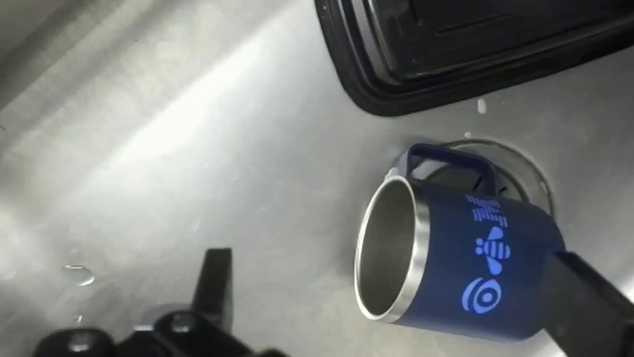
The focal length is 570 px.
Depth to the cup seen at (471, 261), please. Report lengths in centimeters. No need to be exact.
31 centimeters
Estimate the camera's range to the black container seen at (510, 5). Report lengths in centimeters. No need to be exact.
33 centimeters
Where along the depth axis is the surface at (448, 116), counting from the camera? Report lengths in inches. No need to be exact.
15 inches
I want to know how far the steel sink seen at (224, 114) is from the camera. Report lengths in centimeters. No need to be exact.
36 centimeters
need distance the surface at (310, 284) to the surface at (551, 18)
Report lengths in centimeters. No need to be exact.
22 centimeters
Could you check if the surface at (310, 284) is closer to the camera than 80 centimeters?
yes
